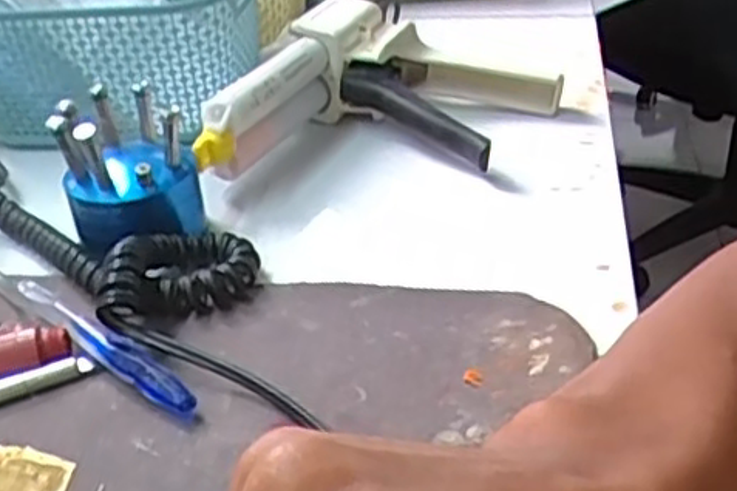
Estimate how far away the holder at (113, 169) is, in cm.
41.5
